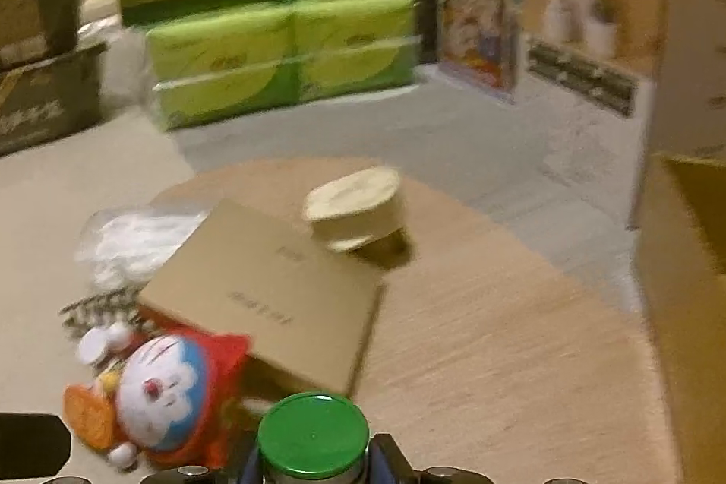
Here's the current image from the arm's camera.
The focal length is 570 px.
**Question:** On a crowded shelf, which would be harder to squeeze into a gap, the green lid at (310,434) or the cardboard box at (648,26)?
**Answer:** the cardboard box

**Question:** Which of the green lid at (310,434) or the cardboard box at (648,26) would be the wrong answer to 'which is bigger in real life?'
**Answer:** the green lid

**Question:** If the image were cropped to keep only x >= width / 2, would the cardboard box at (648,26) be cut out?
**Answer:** no

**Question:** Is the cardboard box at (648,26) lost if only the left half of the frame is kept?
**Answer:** yes

